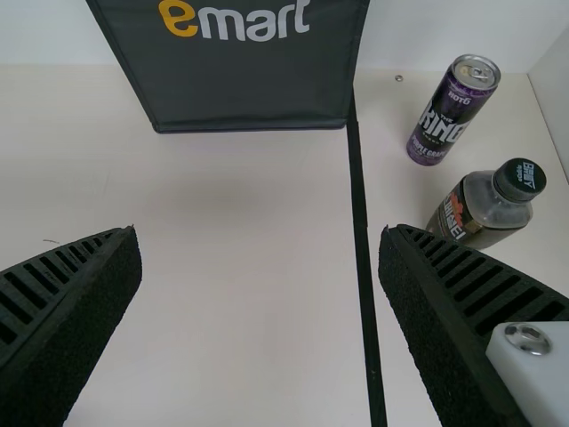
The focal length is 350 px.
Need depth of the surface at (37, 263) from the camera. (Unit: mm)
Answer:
87 millimetres
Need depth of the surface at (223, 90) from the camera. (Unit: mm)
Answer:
446 millimetres
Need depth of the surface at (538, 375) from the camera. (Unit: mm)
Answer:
54 millimetres
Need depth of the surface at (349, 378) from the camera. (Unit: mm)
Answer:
390 millimetres
